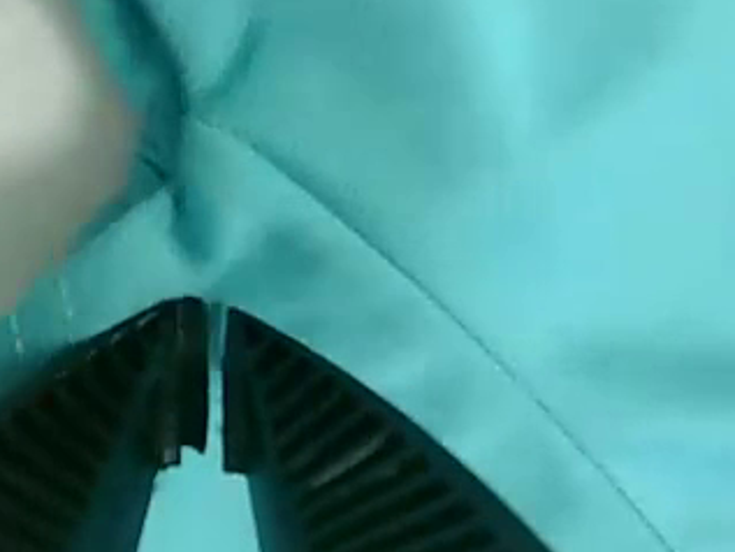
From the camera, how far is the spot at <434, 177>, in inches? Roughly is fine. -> Approximately 5 inches
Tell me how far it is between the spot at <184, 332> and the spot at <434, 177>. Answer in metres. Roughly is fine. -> Approximately 0.04 metres
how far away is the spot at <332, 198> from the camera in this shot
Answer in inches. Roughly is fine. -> Approximately 5 inches
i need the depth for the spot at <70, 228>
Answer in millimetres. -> Approximately 125 millimetres
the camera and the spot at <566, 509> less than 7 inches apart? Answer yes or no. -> Yes
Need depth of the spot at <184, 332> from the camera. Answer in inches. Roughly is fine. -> Approximately 5 inches
